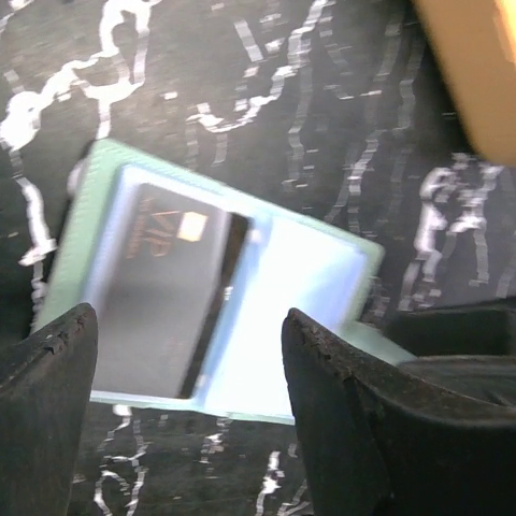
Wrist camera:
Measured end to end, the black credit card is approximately 89 mm.
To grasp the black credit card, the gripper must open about 47 mm.
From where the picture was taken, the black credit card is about 196 mm away.
